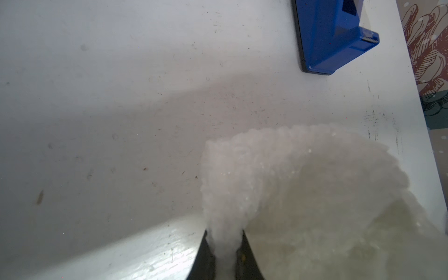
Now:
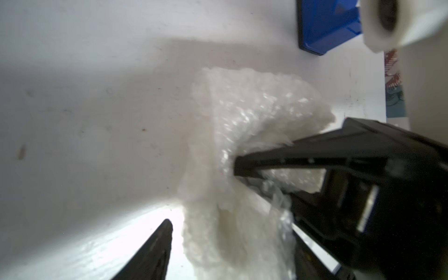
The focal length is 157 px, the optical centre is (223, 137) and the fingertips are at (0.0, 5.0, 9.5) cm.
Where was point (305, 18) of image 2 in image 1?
[305, 44]
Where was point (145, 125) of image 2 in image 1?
[147, 164]
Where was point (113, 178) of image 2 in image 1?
[117, 217]
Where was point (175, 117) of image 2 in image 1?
[176, 154]
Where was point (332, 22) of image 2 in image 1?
[333, 44]
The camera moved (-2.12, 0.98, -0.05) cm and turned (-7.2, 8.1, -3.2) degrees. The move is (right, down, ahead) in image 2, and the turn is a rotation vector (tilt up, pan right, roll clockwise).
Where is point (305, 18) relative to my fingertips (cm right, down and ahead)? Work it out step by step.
Match in image 1: (305, 44)
Lens distortion: small
Corrected for the turn = (305, 44) rotated by (7.2, -8.1, 3.2) degrees = (289, 27)
Parallax in x = 289 - 305 = -16 px
Pixels from centre = 289 - 223 = 66 px
Depth = (focal length * move right - pixels from centre * move ahead) / parallax = (157 * (-2.12) - 66 * (-0.05)) / (-16) = (-332.84 - (-3.3)) / (-16) = -329.54 / (-16) = 20.6 cm
Right of the camera ≈ 10.8 cm
Down from the camera ≈ -14.6 cm
From the fingertips = (right, down, depth) - fingertips = (10.8, -14.6, 20.6) - (0.0, 5.0, 9.5) = (10.8, -19.6, 11.1) cm
Would closing now pinch that exact spot? no
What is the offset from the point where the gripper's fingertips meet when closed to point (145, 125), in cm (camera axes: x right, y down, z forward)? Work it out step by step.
Match in image 1: (147, 164)
Lens distortion: small
Corrected for the turn = (147, 164) rotated by (7.2, -8.1, 3.2) degrees = (118, 140)
Parallax in x = 118 - 145 = -27 px
Pixels from centre = 118 - 223 = -105 px
Depth = (focal length * move right - pixels from centre * move ahead) / parallax = (157 * (-2.12) - (-105) * (-0.05)) / (-27) = (-332.84 - 5.25) / (-27) = -338.09 / (-27) = 12.5 cm
Right of the camera = (x - centre x) * depth / focal length = (145 - 223) * 12.5 / 157 = -6.2 cm
Down from the camera = (y - centre y) * depth / focal length = (125 - 137) * 12.5 / 157 = -1.0 cm
From the fingertips = (right, down, depth) - fingertips = (-6.2, -1.0, 12.5) - (0.0, 5.0, 9.5) = (-6.2, -6.0, 3.0) cm
Would closing now pinch that exact spot? no
